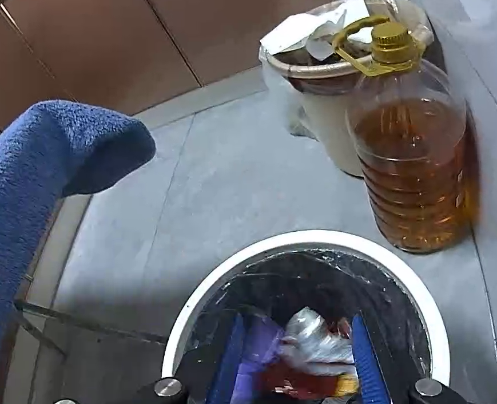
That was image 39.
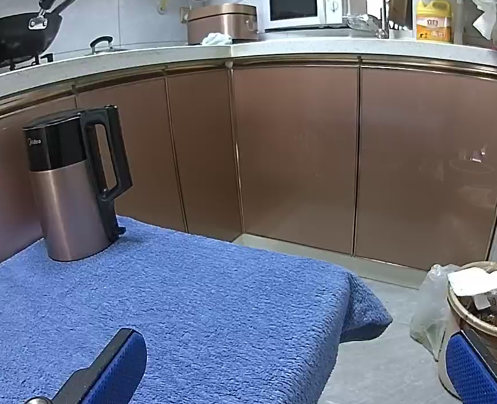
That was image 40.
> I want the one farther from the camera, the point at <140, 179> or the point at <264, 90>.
the point at <264, 90>
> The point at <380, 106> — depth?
938 millimetres
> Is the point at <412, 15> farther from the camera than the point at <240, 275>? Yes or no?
yes
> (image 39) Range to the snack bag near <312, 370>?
339 millimetres
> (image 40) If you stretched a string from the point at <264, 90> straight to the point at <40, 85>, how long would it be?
709 millimetres
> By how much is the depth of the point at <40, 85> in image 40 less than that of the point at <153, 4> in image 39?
206 millimetres
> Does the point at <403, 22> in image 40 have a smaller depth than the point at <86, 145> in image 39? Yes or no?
no
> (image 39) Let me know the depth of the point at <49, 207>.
305 millimetres
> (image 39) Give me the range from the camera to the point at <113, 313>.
749 millimetres
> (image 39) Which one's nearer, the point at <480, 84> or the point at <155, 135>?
the point at <480, 84>
